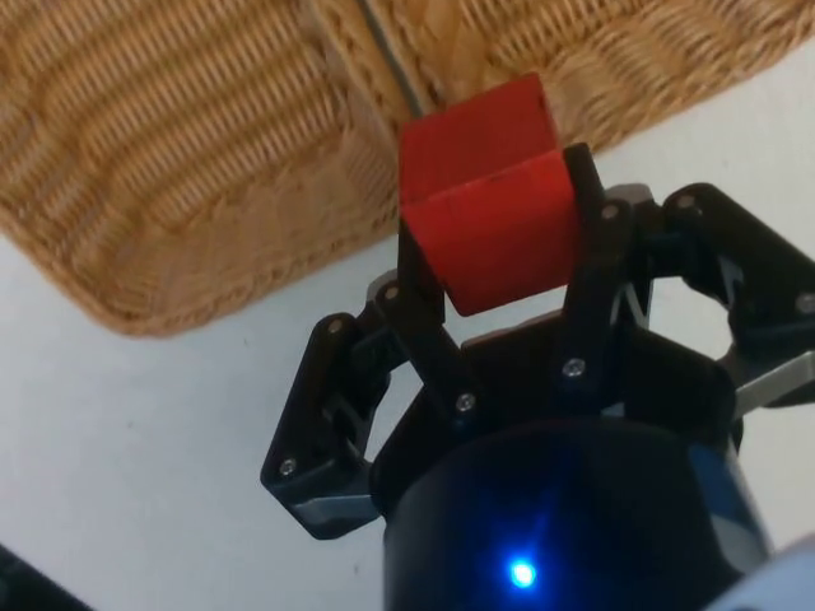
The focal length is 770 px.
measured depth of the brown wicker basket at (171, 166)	414 millimetres
